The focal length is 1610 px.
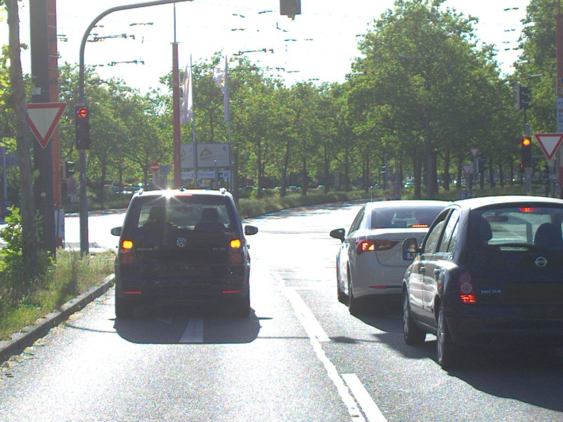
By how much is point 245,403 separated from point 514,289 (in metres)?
3.01

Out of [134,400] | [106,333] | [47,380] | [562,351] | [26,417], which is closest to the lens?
[26,417]

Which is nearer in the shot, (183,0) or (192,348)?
(192,348)

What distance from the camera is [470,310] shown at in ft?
45.4

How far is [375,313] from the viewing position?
68.4ft

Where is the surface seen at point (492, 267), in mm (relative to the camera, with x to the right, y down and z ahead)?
(1831, 487, 14021)

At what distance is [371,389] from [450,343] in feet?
6.06

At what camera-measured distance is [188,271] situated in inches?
781

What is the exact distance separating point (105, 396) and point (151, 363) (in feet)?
7.83

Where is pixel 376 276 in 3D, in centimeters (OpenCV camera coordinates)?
(119, 82, 2023)

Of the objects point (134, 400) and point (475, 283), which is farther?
point (475, 283)

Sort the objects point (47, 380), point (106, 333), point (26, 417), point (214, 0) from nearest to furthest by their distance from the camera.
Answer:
point (26, 417), point (47, 380), point (106, 333), point (214, 0)

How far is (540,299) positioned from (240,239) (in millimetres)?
6614

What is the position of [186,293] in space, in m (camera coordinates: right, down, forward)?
(-1.17, 1.01, 19.78)

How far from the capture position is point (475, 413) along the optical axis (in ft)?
37.8

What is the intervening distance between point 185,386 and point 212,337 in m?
4.43

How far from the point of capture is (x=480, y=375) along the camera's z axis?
13.7 metres

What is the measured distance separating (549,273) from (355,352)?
256 cm

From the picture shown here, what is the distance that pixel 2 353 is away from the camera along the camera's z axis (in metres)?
14.1

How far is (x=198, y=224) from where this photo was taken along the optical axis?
20.0 m

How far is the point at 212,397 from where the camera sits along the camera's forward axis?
12168mm

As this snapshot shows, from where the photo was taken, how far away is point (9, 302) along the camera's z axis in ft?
60.2

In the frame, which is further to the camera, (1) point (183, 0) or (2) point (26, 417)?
(1) point (183, 0)
